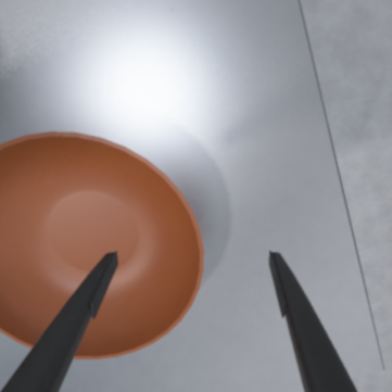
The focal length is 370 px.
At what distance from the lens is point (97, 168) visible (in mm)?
282

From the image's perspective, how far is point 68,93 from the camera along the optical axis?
0.272 m

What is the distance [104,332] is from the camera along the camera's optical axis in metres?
0.310

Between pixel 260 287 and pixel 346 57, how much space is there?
95.7cm

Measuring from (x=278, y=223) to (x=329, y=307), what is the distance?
0.098 m

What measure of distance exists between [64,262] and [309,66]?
0.247 meters

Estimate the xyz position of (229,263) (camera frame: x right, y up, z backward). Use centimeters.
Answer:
(2.9, -5.7, -31.6)

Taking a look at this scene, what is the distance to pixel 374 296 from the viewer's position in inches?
52.36

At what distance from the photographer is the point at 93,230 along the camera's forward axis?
305mm

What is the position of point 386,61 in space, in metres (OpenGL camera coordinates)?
(0.562, 0.396, -1.052)

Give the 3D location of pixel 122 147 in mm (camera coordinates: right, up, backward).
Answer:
(-47, 31, -239)

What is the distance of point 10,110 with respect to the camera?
0.912ft

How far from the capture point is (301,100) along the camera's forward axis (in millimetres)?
267

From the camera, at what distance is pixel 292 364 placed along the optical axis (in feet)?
1.152

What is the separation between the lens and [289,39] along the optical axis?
25.3 cm
